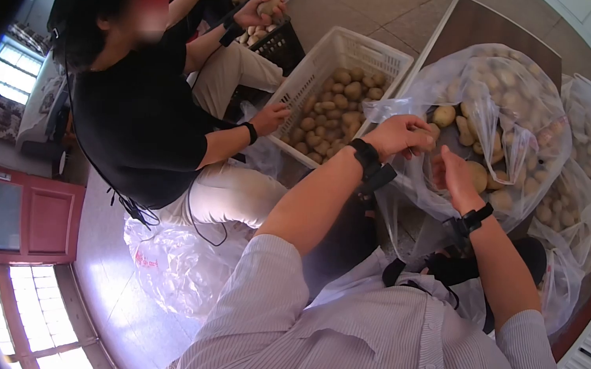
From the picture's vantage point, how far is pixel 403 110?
1.677 feet

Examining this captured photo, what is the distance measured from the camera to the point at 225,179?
528 millimetres

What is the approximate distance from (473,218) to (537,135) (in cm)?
42.9

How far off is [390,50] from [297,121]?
44.1 centimetres

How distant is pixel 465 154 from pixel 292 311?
0.61 meters

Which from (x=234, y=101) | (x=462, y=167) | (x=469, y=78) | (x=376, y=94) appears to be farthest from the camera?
(x=234, y=101)

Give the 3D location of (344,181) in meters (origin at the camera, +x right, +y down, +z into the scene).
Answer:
(0.075, -0.004, 0.368)

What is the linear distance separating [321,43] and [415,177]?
0.56 metres

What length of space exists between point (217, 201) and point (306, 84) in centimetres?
54.7

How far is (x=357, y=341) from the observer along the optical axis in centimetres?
19.5

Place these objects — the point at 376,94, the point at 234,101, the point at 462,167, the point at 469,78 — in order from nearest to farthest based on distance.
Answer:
the point at 462,167
the point at 469,78
the point at 376,94
the point at 234,101

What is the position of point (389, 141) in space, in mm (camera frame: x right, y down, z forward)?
(161, -76, 396)

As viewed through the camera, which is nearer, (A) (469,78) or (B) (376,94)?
(A) (469,78)

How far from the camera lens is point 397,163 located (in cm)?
58.4

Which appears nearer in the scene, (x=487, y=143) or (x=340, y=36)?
(x=487, y=143)

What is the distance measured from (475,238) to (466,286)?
14.4 cm

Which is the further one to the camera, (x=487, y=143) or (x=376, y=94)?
(x=376, y=94)

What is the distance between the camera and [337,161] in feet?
1.25

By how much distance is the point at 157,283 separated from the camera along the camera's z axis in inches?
33.16

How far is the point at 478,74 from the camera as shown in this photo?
1.565 feet

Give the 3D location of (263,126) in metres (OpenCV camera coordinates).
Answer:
(-0.097, -0.168, 0.690)

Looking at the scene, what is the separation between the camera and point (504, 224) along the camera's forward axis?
0.46m

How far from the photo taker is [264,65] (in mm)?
799
